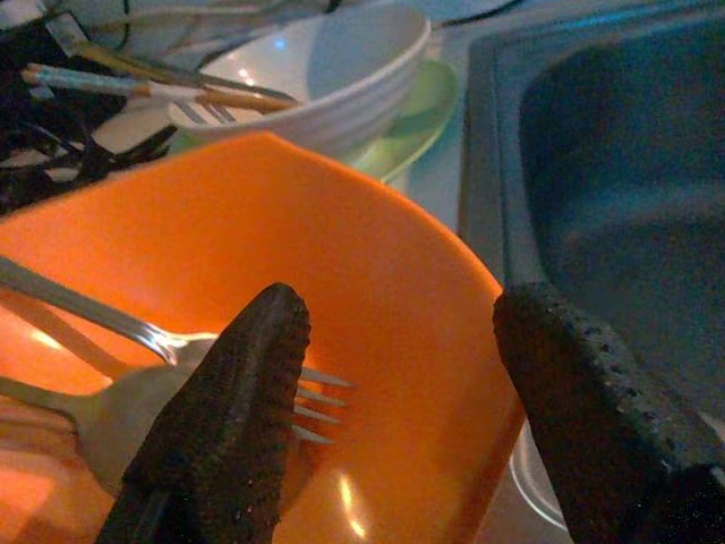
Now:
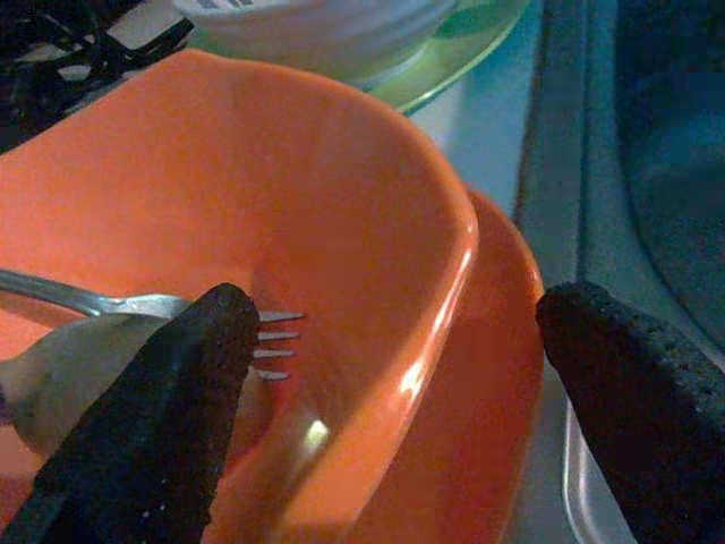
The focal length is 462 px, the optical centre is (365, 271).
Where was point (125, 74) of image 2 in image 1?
[111, 171]
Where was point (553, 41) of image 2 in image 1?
[474, 139]
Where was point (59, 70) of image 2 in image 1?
[47, 171]
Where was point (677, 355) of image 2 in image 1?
on the gripper
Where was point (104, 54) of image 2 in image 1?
[93, 155]
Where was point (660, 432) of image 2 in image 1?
on the gripper
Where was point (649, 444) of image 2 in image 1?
on the gripper
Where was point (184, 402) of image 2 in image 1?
on the gripper
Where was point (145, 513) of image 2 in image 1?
on the gripper
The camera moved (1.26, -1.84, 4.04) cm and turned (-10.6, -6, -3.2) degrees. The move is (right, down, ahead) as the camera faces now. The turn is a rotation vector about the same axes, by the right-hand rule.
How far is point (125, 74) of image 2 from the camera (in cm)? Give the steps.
Same point in image 1: (111, 171)
Lens distortion: small
Corrected for the turn = (111, 171) rotated by (10.6, 6, 3.2) degrees = (166, 71)
Shift in x = 166 - 125 = 41 px
Pixels from centre = 166 - 365 = -199 px
Depth = (focal length * move right - pixels from centre * move ahead) / shift = (462 * 1.26 - (-199) * 4.04) / 41 = (582.12 - (-803.96)) / 41 = 1386.08 / 41 = 33.8 cm
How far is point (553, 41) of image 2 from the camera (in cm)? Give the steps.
Same point in image 1: (474, 139)
Lens distortion: small
Corrected for the turn = (474, 139) rotated by (10.6, 6, 3.2) degrees = (548, 42)
Shift in x = 548 - 553 = -5 px, too small to triangulate
Depth ~ 21.9 cm
